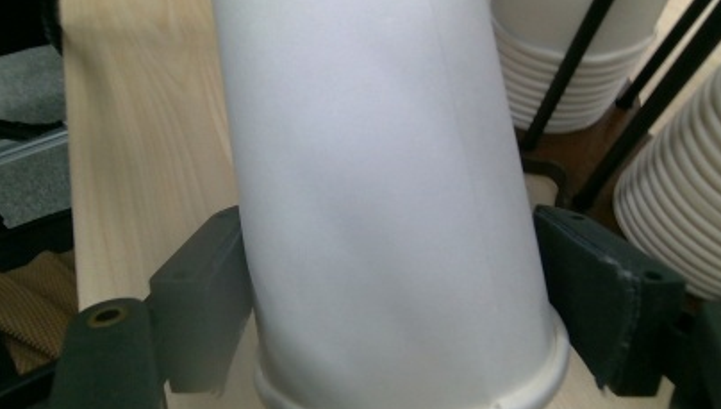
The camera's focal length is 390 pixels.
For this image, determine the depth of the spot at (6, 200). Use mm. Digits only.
1012
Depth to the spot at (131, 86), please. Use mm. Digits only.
244
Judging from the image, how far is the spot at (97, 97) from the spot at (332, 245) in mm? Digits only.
252
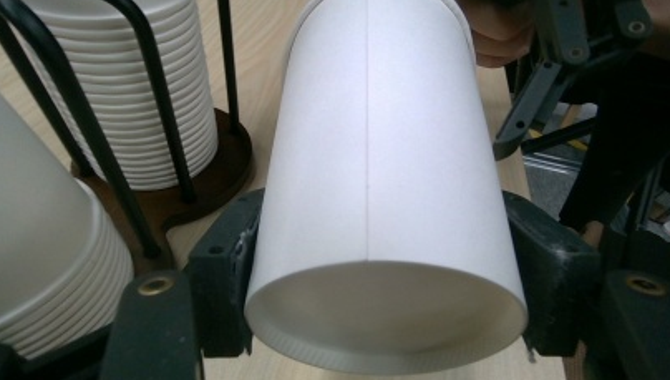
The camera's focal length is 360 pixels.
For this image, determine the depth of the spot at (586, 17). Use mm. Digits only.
153
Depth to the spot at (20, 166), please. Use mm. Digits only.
109
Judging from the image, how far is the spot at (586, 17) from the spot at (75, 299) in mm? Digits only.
236
